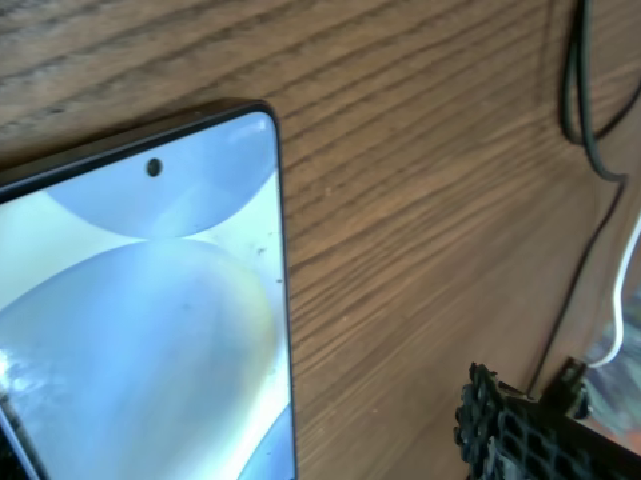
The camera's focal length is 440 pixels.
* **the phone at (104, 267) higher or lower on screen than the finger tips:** Higher.
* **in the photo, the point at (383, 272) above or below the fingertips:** Above.
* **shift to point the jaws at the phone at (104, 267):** Left by 1.2 inches, up by 1.2 inches.
